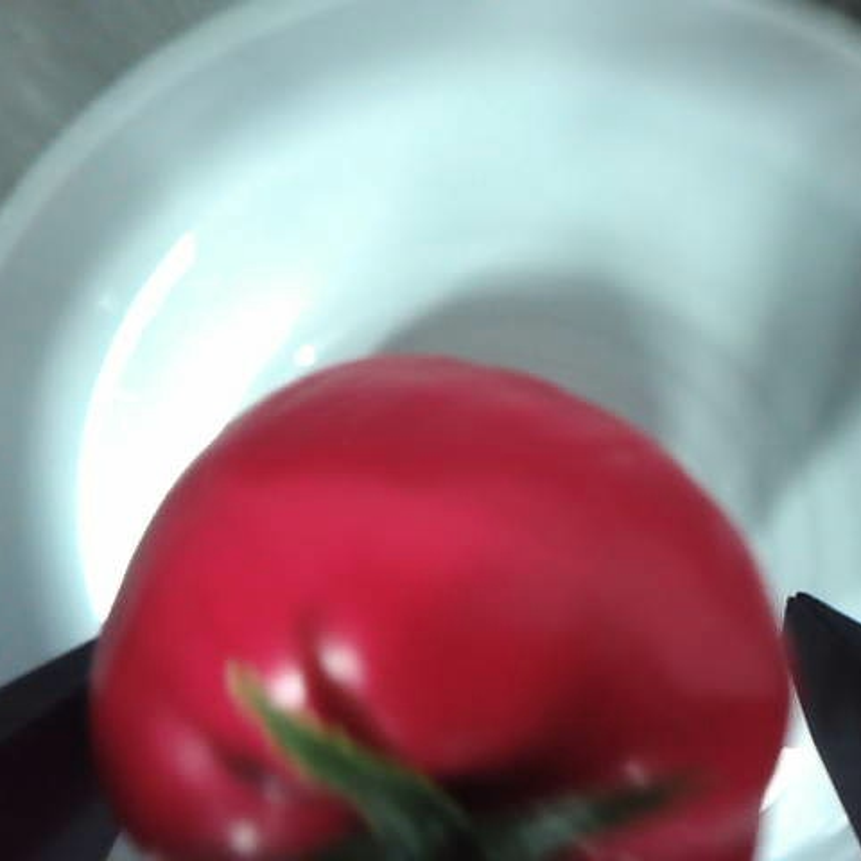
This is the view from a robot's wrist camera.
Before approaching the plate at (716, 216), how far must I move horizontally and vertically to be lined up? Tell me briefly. 33 millimeters right and 58 millimeters up in the gripper frame.
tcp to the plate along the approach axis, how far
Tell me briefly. Roughly 19 millimeters.
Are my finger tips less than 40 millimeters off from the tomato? No.
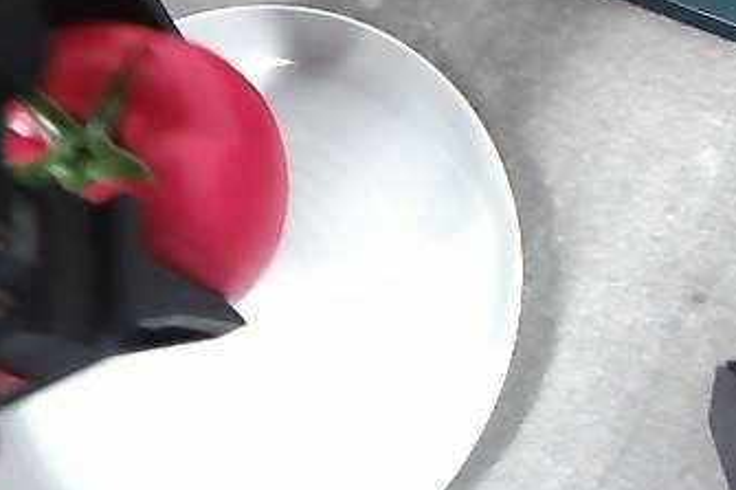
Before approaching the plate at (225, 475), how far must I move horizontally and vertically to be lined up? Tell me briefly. 37 millimeters left and 121 millimeters down in the gripper frame.
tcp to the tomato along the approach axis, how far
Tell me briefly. Roughly 83 millimeters.
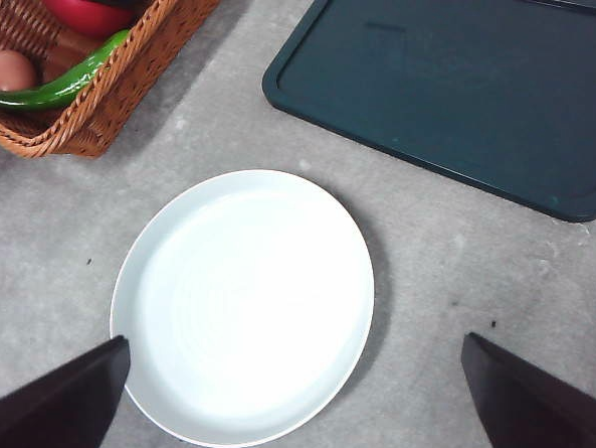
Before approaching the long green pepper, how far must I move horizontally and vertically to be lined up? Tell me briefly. 209 millimeters left and 46 millimeters up in the gripper frame.
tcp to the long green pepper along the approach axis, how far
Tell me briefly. Roughly 314 millimeters.
